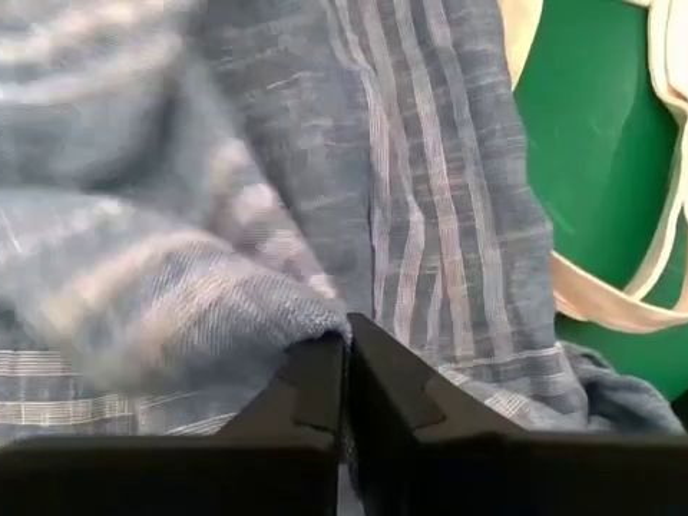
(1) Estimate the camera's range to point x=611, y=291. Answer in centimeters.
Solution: From the lens, point x=611, y=291 is about 21.5 centimetres away.
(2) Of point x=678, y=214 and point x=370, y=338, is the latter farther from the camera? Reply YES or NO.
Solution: NO.
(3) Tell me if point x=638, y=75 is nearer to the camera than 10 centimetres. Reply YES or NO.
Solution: NO.
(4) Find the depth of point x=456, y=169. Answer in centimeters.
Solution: In this image, the depth of point x=456, y=169 is roughly 20.3 centimetres.
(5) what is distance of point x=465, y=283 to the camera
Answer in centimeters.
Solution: By my estimate, point x=465, y=283 is 20.0 centimetres from the camera.
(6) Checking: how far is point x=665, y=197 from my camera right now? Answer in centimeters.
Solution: The distance from the camera to point x=665, y=197 is 28.2 centimetres.
